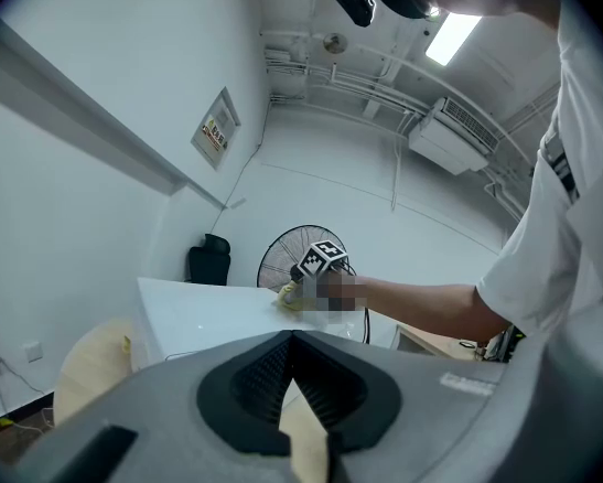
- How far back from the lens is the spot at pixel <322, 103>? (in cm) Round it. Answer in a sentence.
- Along the camera's viewing axis, the spot at pixel <322, 103> is 189 centimeters out.
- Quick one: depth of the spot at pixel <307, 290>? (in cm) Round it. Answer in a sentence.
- The spot at pixel <307, 290> has a depth from the camera of 37 centimeters.
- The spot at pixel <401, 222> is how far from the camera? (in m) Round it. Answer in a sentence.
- The spot at pixel <401, 222> has a depth from the camera of 1.89 meters.
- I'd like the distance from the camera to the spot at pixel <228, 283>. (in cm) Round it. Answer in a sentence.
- The spot at pixel <228, 283> sits 167 centimeters from the camera.
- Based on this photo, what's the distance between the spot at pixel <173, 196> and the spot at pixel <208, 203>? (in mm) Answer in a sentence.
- Taking depth into account, the spot at pixel <173, 196> and the spot at pixel <208, 203> are 380 millimeters apart.
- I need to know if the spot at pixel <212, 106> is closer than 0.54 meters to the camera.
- No.
